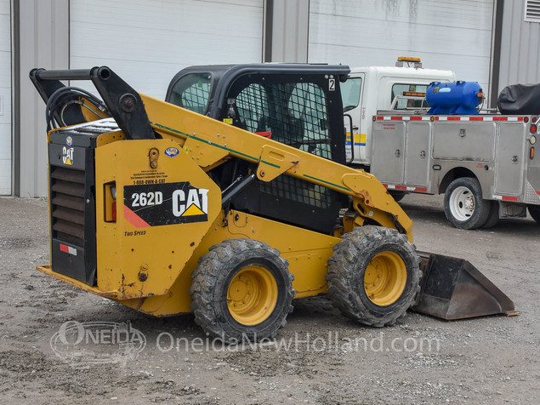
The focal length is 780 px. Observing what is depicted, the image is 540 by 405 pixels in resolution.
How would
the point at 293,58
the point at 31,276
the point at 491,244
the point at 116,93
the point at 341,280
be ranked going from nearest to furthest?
the point at 116,93
the point at 341,280
the point at 31,276
the point at 491,244
the point at 293,58

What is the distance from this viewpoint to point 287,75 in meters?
6.67

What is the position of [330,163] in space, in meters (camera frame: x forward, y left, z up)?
(6.68, -0.52, 0.33)

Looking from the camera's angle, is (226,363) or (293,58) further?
(293,58)

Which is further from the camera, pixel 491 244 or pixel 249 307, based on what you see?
pixel 491 244

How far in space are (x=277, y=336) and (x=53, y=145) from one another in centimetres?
236

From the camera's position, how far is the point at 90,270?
18.6ft

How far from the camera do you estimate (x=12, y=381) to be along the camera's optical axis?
512 cm

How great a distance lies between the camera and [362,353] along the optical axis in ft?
19.8

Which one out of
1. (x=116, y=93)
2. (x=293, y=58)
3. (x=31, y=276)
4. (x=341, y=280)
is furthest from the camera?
(x=293, y=58)

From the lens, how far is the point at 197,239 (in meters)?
5.85

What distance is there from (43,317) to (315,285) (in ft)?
7.86

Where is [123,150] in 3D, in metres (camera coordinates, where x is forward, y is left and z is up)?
(5.44, 1.03, 0.37)

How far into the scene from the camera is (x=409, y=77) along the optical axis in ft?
47.3

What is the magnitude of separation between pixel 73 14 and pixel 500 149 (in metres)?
8.29

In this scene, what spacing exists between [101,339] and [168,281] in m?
0.89

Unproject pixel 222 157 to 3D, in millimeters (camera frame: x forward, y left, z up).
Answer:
(6048, 371, 348)

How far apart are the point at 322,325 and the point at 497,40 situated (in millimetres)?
14656

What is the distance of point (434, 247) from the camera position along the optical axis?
10916 mm

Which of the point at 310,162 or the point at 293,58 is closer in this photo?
the point at 310,162

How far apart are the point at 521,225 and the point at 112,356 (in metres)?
9.48

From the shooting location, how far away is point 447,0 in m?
18.9

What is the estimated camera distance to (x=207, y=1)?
16068mm
